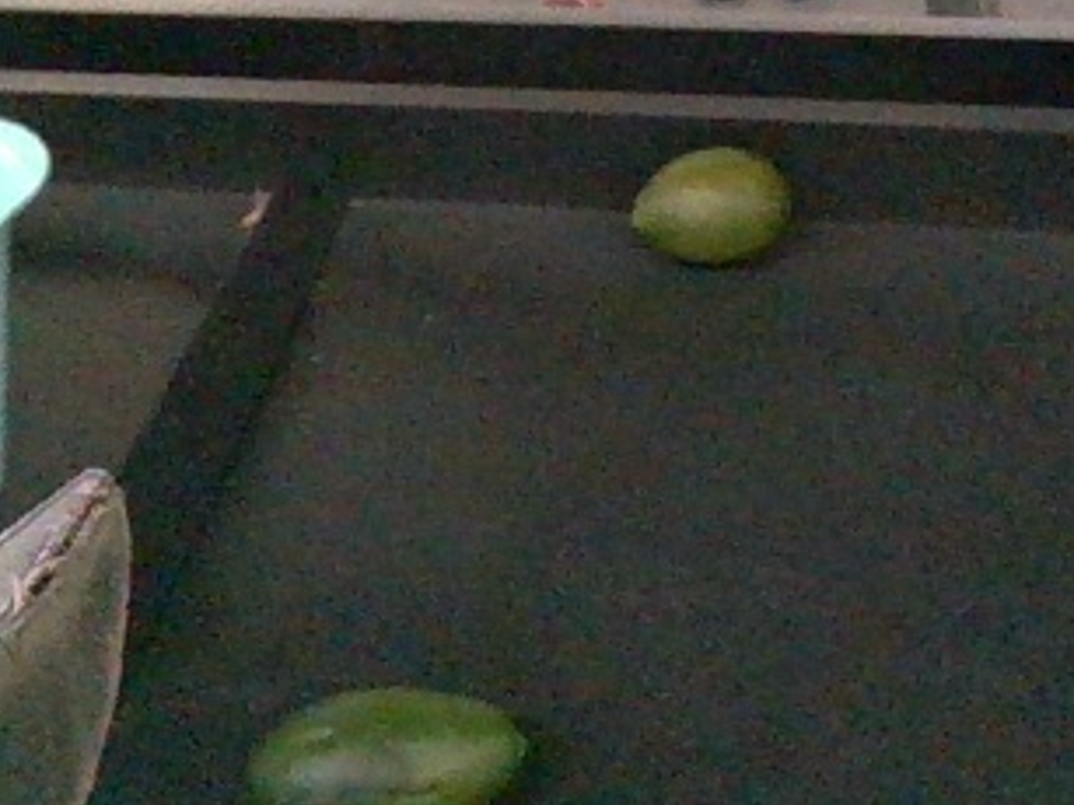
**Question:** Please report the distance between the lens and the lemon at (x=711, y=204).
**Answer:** 80.6 centimeters

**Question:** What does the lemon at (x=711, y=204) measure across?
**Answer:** 9.0 centimeters

